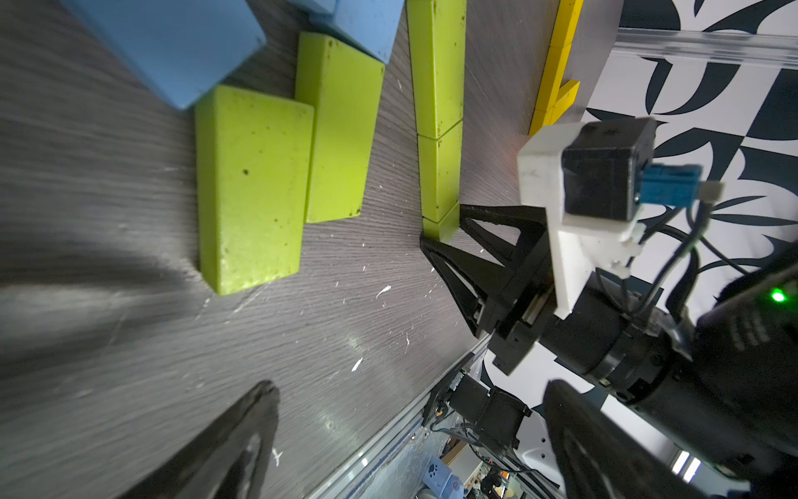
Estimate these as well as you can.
Along the approach vector, what's the offset from the TCP to the longer lime block seen at column 253, row 129?

2.4 cm

What is the remaining forward travel for the fingers to reach the blue block seen at column 181, row 42?

1.3 cm

Is the longer lime block seen at column 253, row 129 leftward or rightward of the gripper?

left

